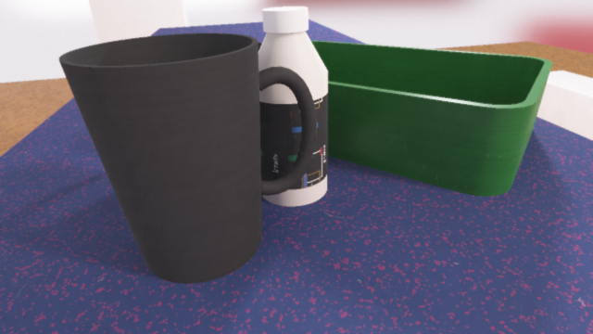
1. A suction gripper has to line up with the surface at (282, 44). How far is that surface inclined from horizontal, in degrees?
60
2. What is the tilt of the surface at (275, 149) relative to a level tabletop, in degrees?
90
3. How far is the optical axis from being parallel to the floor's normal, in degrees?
62
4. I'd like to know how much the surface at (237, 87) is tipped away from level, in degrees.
87
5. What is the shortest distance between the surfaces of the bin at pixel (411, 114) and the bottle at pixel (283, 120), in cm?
4
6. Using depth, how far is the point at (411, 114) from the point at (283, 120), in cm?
11
